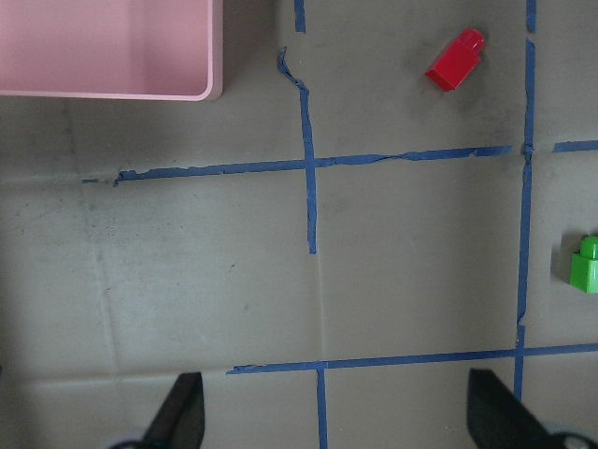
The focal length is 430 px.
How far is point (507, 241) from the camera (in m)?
0.491
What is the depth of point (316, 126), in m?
0.466
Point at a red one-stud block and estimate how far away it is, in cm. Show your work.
Location: (460, 58)
Edges: (438, 84), (481, 34)
Apparent span = √((481 - 438)² + (84 - 34)²) = 66 px
True span ≈ 6.3 cm
Depth = focal length · true span / apparent span = 430 · 6.3 / 66 = 41.0 cm
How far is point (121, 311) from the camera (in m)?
0.503
